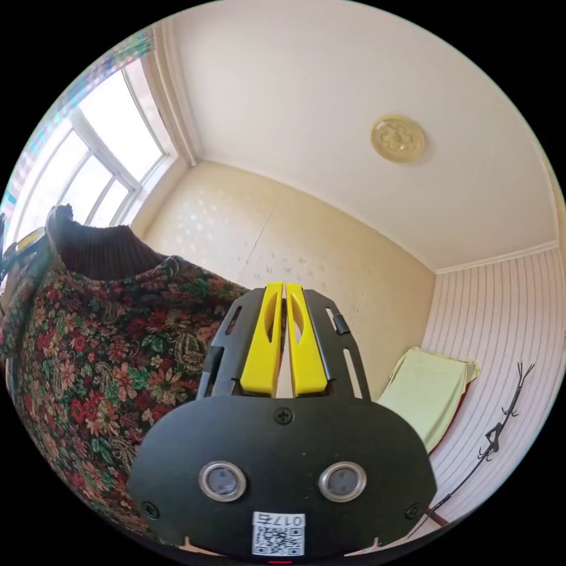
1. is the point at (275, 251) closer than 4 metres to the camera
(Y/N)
Y
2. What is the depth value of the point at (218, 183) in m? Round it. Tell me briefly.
I'd estimate 1.8 metres.
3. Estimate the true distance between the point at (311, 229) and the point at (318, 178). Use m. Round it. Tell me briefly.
approx 0.6 metres
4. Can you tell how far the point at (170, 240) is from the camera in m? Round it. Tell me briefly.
1.7 metres, roughly.
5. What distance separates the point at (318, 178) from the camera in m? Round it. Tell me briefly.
Estimated at 1.6 metres.
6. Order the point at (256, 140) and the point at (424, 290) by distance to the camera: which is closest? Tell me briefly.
It looks like the point at (256, 140) is nearer.
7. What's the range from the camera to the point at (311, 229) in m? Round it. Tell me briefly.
Roughly 1.9 metres from the viewpoint.
